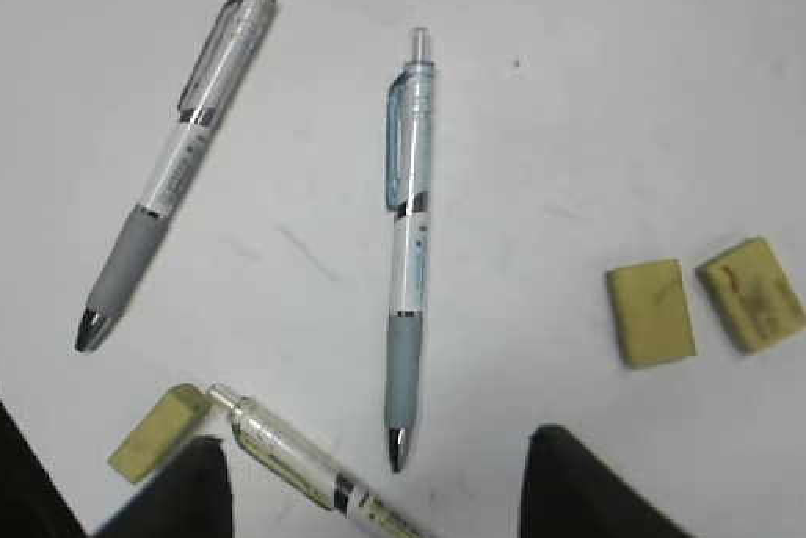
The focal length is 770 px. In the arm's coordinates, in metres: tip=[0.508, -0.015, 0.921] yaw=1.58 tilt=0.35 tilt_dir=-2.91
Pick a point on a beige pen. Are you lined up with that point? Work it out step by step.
Beige pen: pixel (366, 513)
Spot straight below the gripper: (402, 369)
Offset right in the image ≈ -0.012 m
Offset up in the image ≈ -0.049 m
Image right, in the arm's axes = (cos(yaw), sin(yaw)) = (cos(1.58), sin(1.58)) = (-0.009, 1.000)
Image up, in the arm's axes = (-sin(yaw), cos(yaw)) = (-1.000, -0.009)
Move = offset right × image right + offset up × image up = -0.012 × (-0.009, 1.000) + (-0.049) × (-1.000, -0.009) = (0.049, -0.012) m
Goal = tip + move = (0.508, -0.015) + (0.049, -0.012) = (0.557, -0.027) m
Length of the move = √(0.049² + (-0.012)²) = 0.050 m
Lined up (within 0.02 m)? 0.050 ≥ 0.02, so no
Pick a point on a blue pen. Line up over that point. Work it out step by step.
Blue pen: pixel (410, 245)
Spot straight below the gripper: (402, 369)
Offset right in the image ≈ 0.002 m
Offset up in the image ≈ 0.041 m
Image right, in the arm's axes = (cos(yaw), sin(yaw)) = (cos(1.58), sin(1.58)) = (-0.009, 1.000)
Image up, in the arm's axes = (-sin(yaw), cos(yaw)) = (-1.000, -0.009)
Move = offset right × image right + offset up × image up = 0.002 × (-0.009, 1.000) + 0.041 × (-1.000, -0.009) = (-0.041, 0.002) m
Goal = tip + move = (0.508, -0.015) + (-0.041, 0.002) = (0.467, -0.013) m
Length of the move = √((-0.041)² + 0.002²) = 0.041 m
Lined up before the move (within 0.02 m)? 0.041 ≥ 0.02, so no
